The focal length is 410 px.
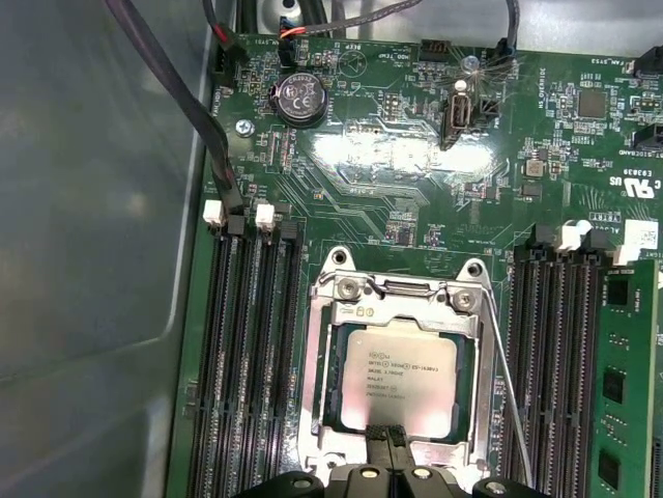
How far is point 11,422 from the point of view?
0.300ft

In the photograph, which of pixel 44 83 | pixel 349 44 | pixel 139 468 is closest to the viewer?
pixel 44 83

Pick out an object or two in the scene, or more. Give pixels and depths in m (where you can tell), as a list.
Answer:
- black cable (192, 109)
- thin wire lever (508, 384)
- green memory module (626, 384): 0.141 m
- cpu (400, 376): 0.158 m
- cover (404, 299): 0.163 m

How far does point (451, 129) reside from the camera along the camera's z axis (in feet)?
0.543

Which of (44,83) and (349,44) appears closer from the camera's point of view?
(44,83)

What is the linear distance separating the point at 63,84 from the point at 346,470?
0.393 feet

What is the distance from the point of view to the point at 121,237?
0.420 feet

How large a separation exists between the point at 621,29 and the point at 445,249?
5.25 inches

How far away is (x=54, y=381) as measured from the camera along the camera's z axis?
0.104 metres

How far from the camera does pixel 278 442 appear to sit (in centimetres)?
16.6

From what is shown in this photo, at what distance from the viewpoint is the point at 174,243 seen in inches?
6.49

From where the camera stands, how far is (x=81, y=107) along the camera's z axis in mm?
104

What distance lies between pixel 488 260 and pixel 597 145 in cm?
6.7

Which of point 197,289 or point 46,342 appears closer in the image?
point 46,342

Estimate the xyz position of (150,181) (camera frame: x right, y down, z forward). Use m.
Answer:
(-0.063, -0.025, 0.142)

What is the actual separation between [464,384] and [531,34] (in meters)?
0.160

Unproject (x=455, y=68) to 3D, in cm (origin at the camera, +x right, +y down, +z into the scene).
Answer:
(5.3, -7.9, 17.6)

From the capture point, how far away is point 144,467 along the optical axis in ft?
0.534
